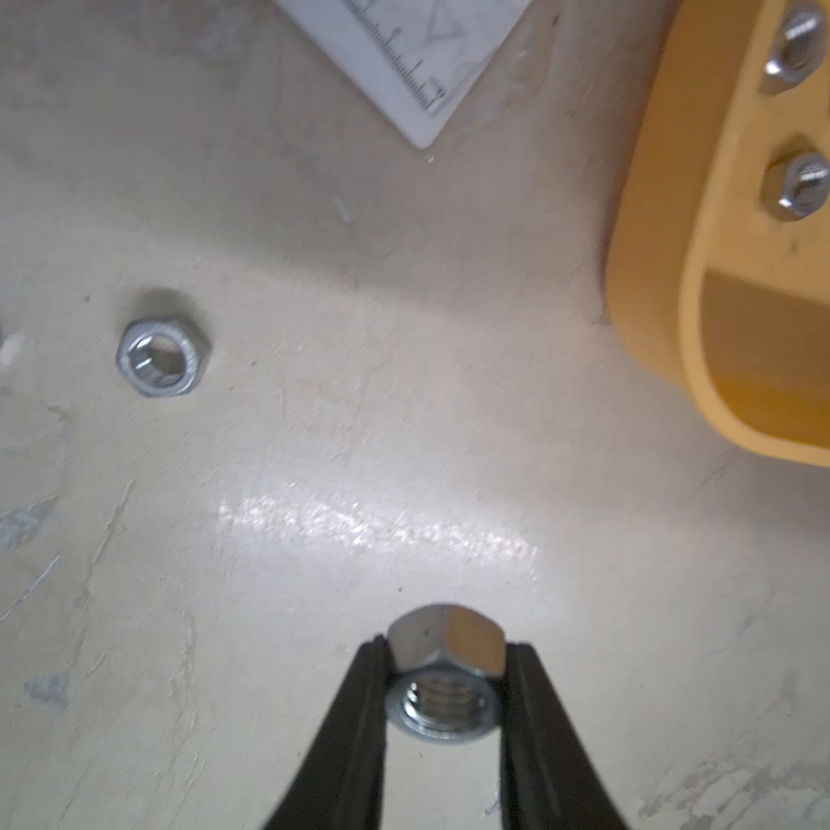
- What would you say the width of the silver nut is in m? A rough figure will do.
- 0.02m
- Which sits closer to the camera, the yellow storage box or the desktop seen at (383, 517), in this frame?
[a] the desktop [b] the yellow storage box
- [b] the yellow storage box
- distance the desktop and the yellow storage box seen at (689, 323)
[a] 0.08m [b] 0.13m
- [b] 0.13m
